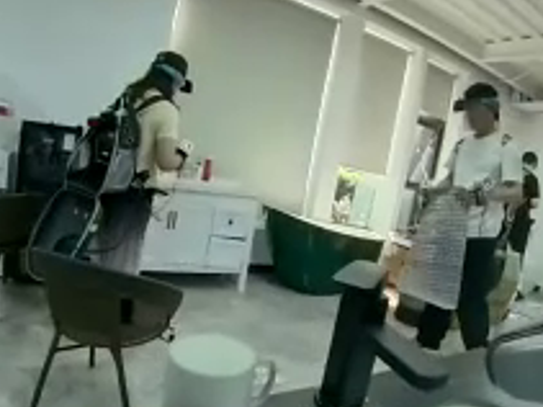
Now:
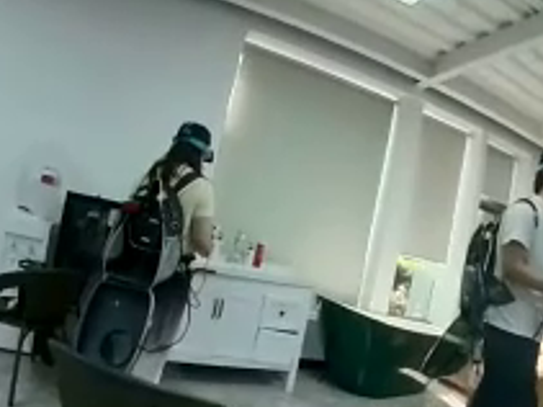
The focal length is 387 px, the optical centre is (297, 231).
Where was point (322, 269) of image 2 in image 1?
[268, 180]
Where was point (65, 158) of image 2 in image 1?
[15, 88]
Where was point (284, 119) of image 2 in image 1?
[228, 36]
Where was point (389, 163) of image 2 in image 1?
[331, 79]
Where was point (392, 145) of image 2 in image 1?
[334, 61]
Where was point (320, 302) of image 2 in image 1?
[266, 212]
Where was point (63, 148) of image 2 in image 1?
[12, 78]
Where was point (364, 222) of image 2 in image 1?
[307, 135]
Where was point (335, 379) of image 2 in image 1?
[283, 281]
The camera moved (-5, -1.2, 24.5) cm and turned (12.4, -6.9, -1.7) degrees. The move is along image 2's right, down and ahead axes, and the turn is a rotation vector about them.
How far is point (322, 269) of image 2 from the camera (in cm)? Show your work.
Same point in image 1: (268, 180)
Lens distortion: small
With the camera's turn undone = (268, 180) rotated by (-12.4, 6.9, 1.7) degrees = (315, 264)
Disparity in x = 315 − 322 = -7 px, too small to triangulate
Depth by eye ≈ 330.3 cm
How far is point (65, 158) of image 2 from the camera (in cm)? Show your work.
Same point in image 1: (15, 88)
Lens distortion: too large to triangulate
Depth by eye ≈ 236.0 cm
